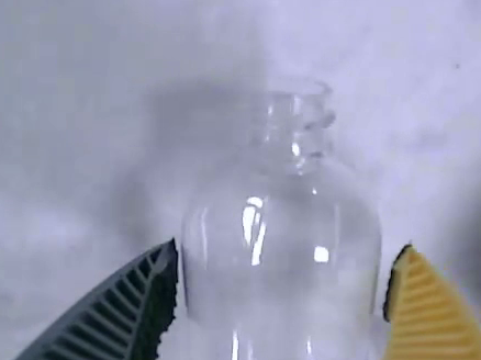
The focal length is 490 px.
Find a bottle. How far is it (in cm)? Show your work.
Pixel: (282, 236)
Endpoints: (183, 261), (378, 261)
Size in pixels = 378 - 183 = 195 px
Physical size ≈ 4.9 cm
Distance = focal length × physical size / size in pixels = 490 × 4.9 / 195 = 12.3 cm
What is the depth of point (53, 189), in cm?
12.3
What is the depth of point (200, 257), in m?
0.12
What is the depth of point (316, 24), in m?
0.11
